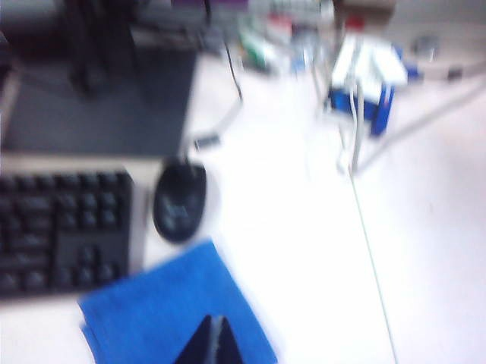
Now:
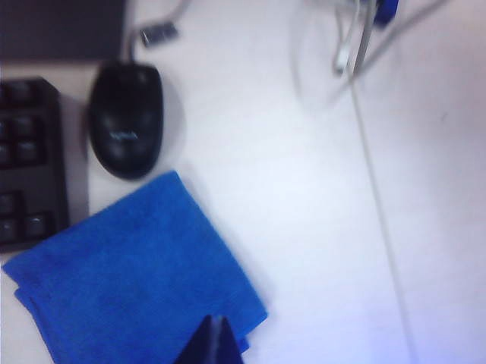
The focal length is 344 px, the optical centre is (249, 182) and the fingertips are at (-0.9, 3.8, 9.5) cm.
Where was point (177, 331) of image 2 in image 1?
out of view
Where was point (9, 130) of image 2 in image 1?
[98, 205]
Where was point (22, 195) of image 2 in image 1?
[99, 249]
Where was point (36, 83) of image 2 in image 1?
[121, 173]
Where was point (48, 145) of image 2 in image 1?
[122, 217]
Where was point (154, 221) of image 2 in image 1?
[191, 277]
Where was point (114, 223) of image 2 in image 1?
[161, 277]
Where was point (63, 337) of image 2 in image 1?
out of view
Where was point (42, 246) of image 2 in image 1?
[105, 290]
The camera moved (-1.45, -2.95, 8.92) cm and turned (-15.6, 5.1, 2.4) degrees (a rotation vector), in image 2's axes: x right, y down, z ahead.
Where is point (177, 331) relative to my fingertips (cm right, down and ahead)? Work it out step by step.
Same point in image 1: out of view, so can't triangulate
Depth by eye ~ 26.8 cm
Right of the camera = (x - centre x) * depth / focal length = (177 - 249) * 26.8 / 344 = -5.6 cm
Down from the camera = (y - centre y) * depth / focal length = (331 - 182) * 26.8 / 344 = 11.6 cm
From the fingertips = (right, down, depth) - fingertips = (-5.6, 11.6, 26.8) - (-0.9, 3.8, 9.5) = (-4.7, 7.8, 17.3) cm
Is that point where the fingertips would close? no
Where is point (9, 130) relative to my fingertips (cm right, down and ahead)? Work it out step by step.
Same point in image 1: (98, 205)
Lens distortion: small
Without the rotation = (98, 205) rotated by (15.6, -5.1, -2.4) degrees = (56, 117)
Shift in x = 56 - 9 = 47 px
Pixels from centre = 56 - 249 = -193 px
Depth = (focal length * move right - pixels from centre * move ahead) / shift = (344 * (-1.45) - (-193) * 8.92) / 47 = (-498.8 - (-1721.56)) / 47 = 1222.76 / 47 = 26.0 cm
Right of the camera = (x - centre x) * depth / focal length = (9 - 249) * 26.0 / 344 = -18.1 cm
Down from the camera = (y - centre y) * depth / focal length = (130 - 182) * 26.0 / 344 = -3.9 cm
From the fingertips = (right, down, depth) - fingertips = (-18.1, -3.9, 26.0) - (-0.9, 3.8, 9.5) = (-17.2, -7.7, 16.5) cm
Is that point where the fingertips would close? no
